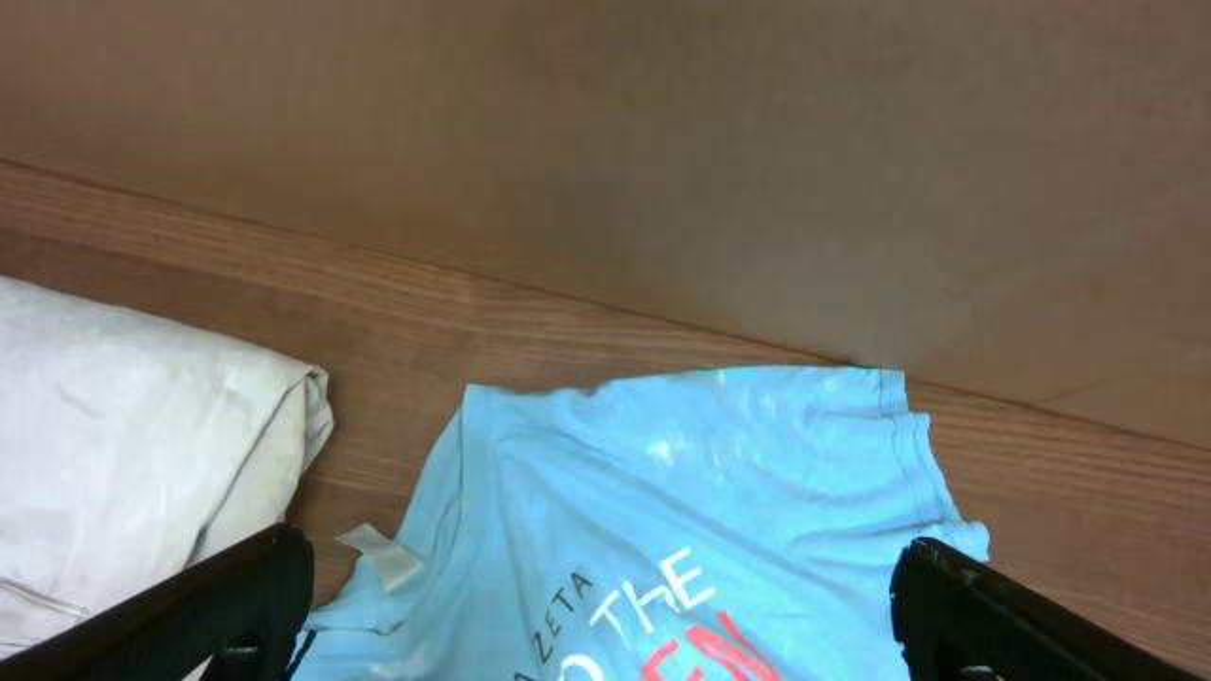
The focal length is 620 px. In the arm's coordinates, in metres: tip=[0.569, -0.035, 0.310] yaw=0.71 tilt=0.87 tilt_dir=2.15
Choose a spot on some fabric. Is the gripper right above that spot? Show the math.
Fabric: at (663, 521)
Going straight down, the gripper lands at: (525, 589)
Error right in the image ≈ 0.087 m
Error up in the image ≈ 0.043 m
Image right, in the arm's axes = (cos(yaw), sin(yaw)) = (cos(0.71), sin(0.71)) = (0.758, 0.652)
Image up, in the arm's axes = (-sin(yaw), cos(yaw)) = (-0.652, 0.758)
Move = error right * image right + error up * image up = 0.087 * (0.758, 0.652) + 0.043 * (-0.652, 0.758) = (0.038, 0.089) m
Goal = tip + move = (0.569, -0.035) + (0.038, 0.089) = (0.607, 0.054) m
Length of the move = sqrt(0.038^2 + 0.089^2) = 0.097 m
Lined up (within 0.02 m)? 0.097 >= 0.02, so no
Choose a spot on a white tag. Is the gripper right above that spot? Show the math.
White tag: at (392, 560)
Going straight down, the gripper lands at: (525, 589)
Error right in the image ≈ -0.082 m
Error up in the image ≈ 0.015 m
Image right, in the arm's axes = (cos(yaw), sin(yaw)) = (cos(0.71), sin(0.71)) = (0.758, 0.652)
Image up, in the arm's axes = (-sin(yaw), cos(yaw)) = (-0.652, 0.758)
Move = error right * image right + error up * image up = -0.082 * (0.758, 0.652) + 0.015 * (-0.652, 0.758) = (-0.072, -0.042) m
Goal = tip + move = (0.569, -0.035) + (-0.072, -0.042) = (0.497, -0.077) m
Length of the move = sqrt((-0.072)^2 + (-0.042)^2) = 0.083 m
Lined up (within 0.02 m)? 0.083 >= 0.02, so no
